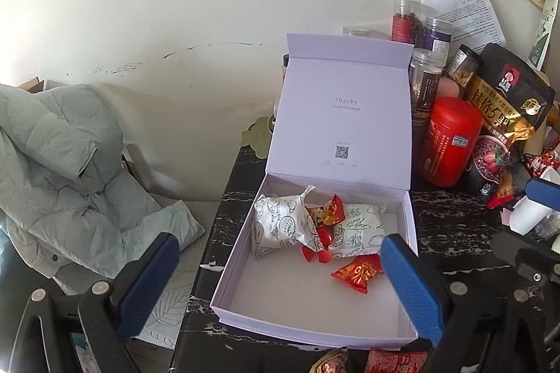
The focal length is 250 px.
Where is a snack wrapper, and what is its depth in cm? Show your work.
Location: (283, 220)
Opposite edges: (252, 226), (312, 218)
Apparent span = √((312 - 252)² + (226 - 218)²) = 61 px
True span ≈ 7.9 cm
Depth = focal length · true span / apparent span = 250 · 7.9 / 61 = 32.4 cm
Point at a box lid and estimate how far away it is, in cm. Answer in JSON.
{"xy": [342, 125], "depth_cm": 39.3}
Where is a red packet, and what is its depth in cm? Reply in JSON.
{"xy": [383, 364], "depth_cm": 20.1}
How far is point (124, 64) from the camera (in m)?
0.58
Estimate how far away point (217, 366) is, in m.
0.22
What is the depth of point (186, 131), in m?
0.70
